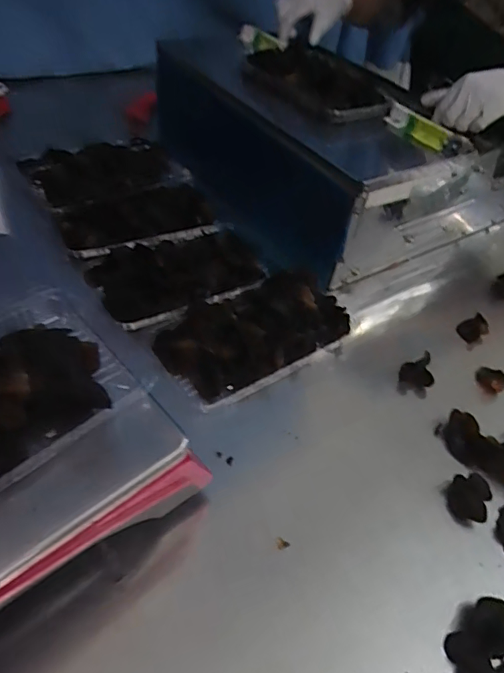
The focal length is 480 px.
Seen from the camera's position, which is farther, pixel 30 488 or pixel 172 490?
pixel 172 490

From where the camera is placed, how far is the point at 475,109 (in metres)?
0.626

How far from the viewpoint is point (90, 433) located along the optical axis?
12.37 inches

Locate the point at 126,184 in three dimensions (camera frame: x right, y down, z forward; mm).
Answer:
(-177, -214, 681)

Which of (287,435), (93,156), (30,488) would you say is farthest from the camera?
(93,156)

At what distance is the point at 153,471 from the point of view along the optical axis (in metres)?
0.325

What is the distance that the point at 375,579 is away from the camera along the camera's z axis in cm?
39.1

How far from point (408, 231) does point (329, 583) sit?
463 mm

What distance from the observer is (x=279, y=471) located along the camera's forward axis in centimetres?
44.6

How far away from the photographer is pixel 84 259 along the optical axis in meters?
0.628

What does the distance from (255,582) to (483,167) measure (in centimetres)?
60.1

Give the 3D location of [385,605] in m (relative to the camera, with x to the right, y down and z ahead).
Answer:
(0.104, 0.210, 0.378)

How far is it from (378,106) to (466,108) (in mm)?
114

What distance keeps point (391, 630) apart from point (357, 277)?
419 millimetres

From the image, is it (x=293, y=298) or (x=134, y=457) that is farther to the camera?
(x=293, y=298)

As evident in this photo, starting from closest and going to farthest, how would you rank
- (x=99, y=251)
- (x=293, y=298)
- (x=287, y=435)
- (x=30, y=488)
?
(x=30, y=488) → (x=287, y=435) → (x=293, y=298) → (x=99, y=251)

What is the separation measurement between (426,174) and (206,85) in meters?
0.350

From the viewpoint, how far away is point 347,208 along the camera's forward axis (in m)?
0.551

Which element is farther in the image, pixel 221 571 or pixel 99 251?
pixel 99 251

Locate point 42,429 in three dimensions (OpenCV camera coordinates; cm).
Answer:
(-13.0, 5.7, 29.9)

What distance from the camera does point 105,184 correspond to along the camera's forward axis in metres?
0.672

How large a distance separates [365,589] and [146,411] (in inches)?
8.93

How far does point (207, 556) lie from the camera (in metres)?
0.391
